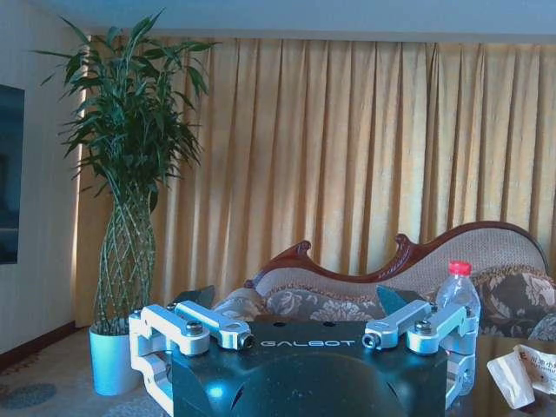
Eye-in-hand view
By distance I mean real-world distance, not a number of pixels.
The distance of the point at (287, 116) from the point at (532, 200) is about 1.9 metres.
The estimated depth of the point at (287, 116) from the camera is 2.6 metres.
The point at (519, 76) appears at a camera distance of 2.5 metres.
Judging by eye, the point at (215, 256) is 2.7 metres from the camera.
The scene depth at the point at (353, 182) is 2.5 metres.
The camera sees the point at (60, 359) at a depth of 2.3 metres.
